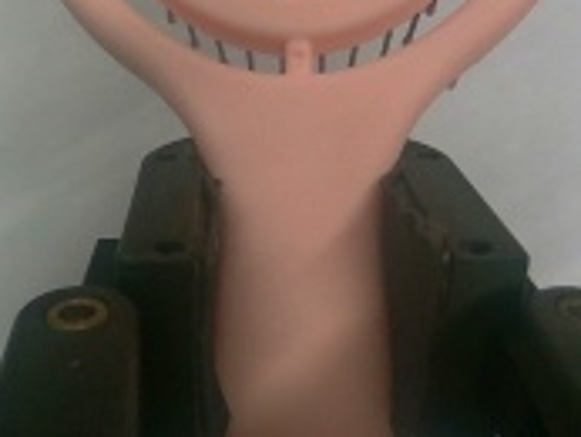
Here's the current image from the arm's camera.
In this picture, how far from the camera is point (216, 169)? Use m. Leave out the unit.
0.079
Taking 0.041 metres as the threshold, is the pink ringed brush seen at (300, 25) beyond it from the camera?
yes
What distance is point (303, 82) from the camera at? Use m. Leave out the unit.
0.076
What's the camera depth reading for point (307, 277)? Use m. Leave out the unit.
0.078
Estimate the distance between the camera and point (199, 122). Use m. Leave out the unit.
0.077
